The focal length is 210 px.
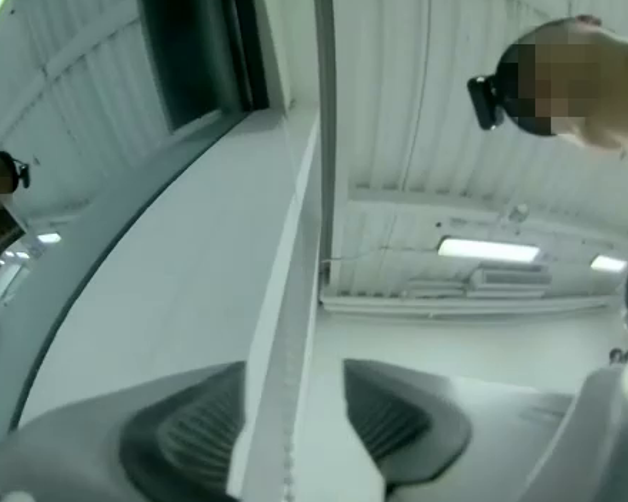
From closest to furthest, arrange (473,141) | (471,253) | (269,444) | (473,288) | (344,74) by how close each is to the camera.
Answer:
(269,444), (344,74), (473,141), (471,253), (473,288)

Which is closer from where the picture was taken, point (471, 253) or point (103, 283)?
point (103, 283)

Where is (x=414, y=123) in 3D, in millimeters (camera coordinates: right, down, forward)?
(708, -876, 1322)

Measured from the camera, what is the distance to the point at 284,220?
36.3cm

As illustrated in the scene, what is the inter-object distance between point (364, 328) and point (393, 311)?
1.407 ft

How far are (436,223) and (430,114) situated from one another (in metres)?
0.981

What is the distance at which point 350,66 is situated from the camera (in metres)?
0.955

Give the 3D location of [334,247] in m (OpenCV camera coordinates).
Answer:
(0.194, -0.034, 1.999)

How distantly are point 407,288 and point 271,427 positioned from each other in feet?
7.567

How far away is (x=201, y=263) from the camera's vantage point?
11.55 inches

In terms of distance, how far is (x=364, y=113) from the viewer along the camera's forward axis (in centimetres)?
130.4

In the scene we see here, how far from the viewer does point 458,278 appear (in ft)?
8.131

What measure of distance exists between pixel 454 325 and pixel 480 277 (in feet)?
2.633

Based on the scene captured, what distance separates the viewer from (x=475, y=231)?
1916 mm

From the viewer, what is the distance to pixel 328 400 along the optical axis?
2013 mm

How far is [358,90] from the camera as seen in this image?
119.6 cm

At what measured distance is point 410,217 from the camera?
1893 mm

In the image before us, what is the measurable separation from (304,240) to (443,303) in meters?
1.960

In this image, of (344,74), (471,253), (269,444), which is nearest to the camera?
(269,444)

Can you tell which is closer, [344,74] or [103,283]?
[103,283]

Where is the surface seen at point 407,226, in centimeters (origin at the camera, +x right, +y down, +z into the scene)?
(88.0, -23.6, 196.9)

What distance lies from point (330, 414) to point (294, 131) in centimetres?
245.4
